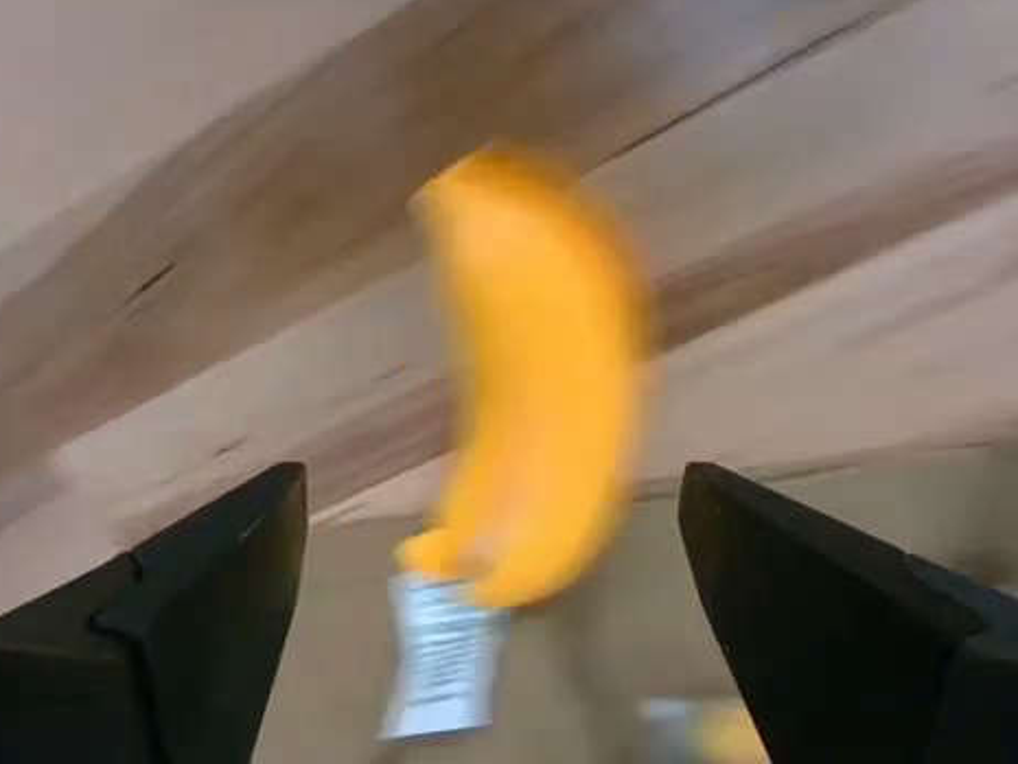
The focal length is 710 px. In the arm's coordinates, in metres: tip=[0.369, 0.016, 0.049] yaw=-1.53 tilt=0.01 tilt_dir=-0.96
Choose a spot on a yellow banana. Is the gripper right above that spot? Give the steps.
Yellow banana: at (539, 290)
Going straight down, the gripper lands at: (496, 422)
Error right in the image ~ 0.007 m
Error up in the image ~ 0.026 m
Image right, in the arm's axes = (cos(yaw), sin(yaw)) = (cos(-1.53), sin(-1.53)) = (0.041, -0.999)
Image up, in the arm's axes = (-sin(yaw), cos(yaw)) = (0.999, 0.041)
Move = error right * image right + error up * image up = 0.007 * (0.041, -0.999) + 0.026 * (0.999, 0.041) = (0.026, -0.006) m
Goal = tip + move = (0.369, 0.016) + (0.026, -0.006) = (0.395, 0.010) m
Length of the move = sqrt(0.026**2 + (-0.006)**2) = 0.027 m
Lined up (within 0.02 m)? 0.027 >= 0.02, so no
